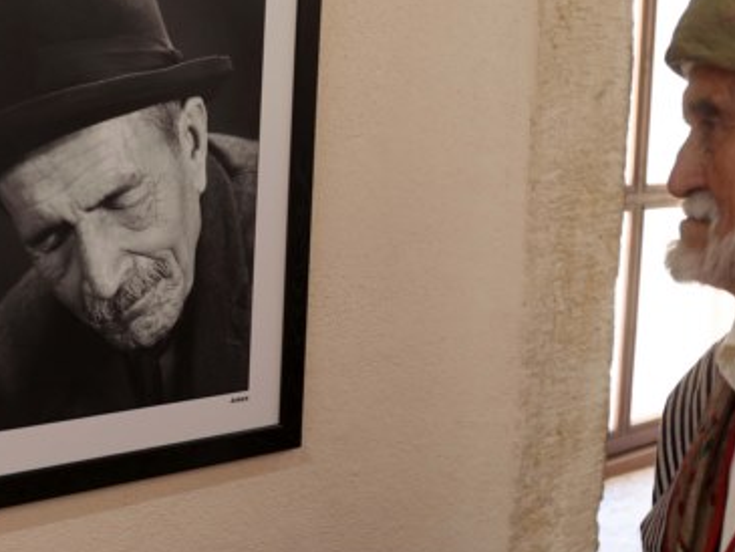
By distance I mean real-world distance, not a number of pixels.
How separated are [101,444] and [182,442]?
134 millimetres

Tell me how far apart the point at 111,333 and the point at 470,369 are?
0.80 metres

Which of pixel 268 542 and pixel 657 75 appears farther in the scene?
pixel 657 75

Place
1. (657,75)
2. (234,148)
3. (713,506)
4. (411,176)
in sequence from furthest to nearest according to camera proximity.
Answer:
(657,75)
(411,176)
(234,148)
(713,506)

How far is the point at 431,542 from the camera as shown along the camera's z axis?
6.95 feet

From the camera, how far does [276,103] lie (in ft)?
5.54

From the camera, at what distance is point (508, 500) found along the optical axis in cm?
226

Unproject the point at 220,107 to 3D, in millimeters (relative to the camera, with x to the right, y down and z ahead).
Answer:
(-218, -250, 1625)

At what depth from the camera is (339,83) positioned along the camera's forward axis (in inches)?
71.2

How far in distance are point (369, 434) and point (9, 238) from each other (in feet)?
2.57

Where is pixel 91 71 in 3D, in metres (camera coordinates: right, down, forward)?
(-0.37, -0.28, 1.48)

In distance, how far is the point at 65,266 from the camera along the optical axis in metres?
1.50

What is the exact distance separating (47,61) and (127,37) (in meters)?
0.12

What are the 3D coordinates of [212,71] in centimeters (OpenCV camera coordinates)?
(-23, -30, 161)

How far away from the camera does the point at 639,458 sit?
10.2ft

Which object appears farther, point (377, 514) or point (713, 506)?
point (377, 514)

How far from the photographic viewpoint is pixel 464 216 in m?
2.05

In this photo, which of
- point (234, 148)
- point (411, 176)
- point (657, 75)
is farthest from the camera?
point (657, 75)

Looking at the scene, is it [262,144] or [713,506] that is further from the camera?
[262,144]

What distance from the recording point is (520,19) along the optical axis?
2081 millimetres

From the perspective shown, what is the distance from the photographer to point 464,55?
1991 millimetres

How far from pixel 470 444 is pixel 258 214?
0.73 metres

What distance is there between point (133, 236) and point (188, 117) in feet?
0.62
